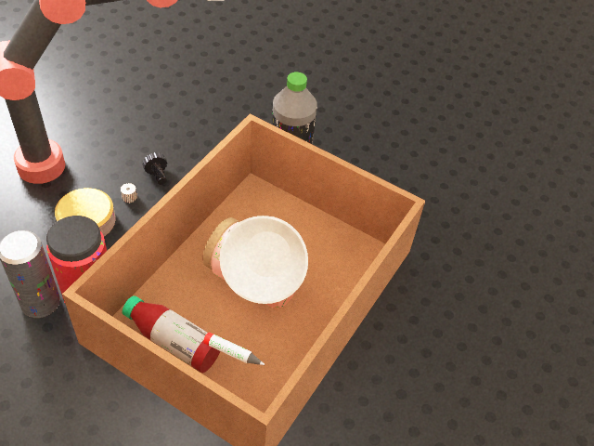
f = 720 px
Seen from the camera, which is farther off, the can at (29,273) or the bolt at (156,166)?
the bolt
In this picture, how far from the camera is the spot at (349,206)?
43.3 inches
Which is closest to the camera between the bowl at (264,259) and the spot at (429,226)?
the bowl at (264,259)
